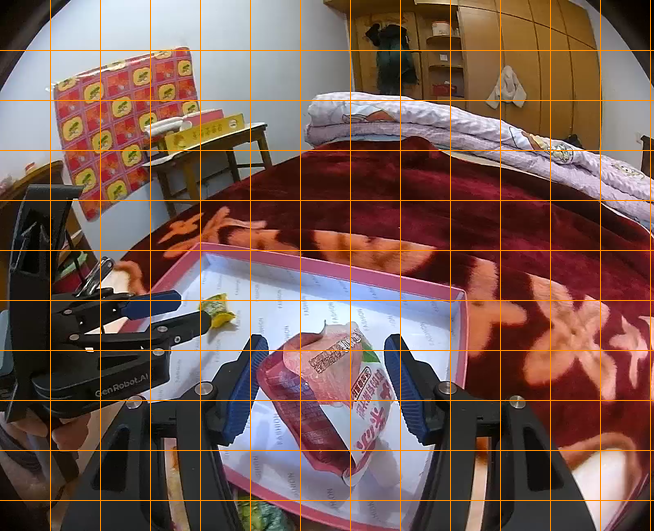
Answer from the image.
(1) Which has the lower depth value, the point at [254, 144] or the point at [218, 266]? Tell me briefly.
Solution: That would be the point at [218, 266].
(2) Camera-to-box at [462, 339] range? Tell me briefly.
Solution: Looks like 15.1 cm.
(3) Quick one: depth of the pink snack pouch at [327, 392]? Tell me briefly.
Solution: The depth is 8.5 cm.
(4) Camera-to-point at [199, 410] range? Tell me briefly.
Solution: About 6.2 cm from the camera.
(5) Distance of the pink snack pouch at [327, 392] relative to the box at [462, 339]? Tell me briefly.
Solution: Roughly 11.4 cm in a straight line.
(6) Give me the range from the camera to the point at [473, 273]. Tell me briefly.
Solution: 20.8 cm or so.
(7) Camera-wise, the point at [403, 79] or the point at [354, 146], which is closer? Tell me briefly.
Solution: The point at [354, 146].
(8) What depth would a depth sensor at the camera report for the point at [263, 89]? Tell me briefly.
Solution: The camera is 155.8 cm from the point at [263, 89].
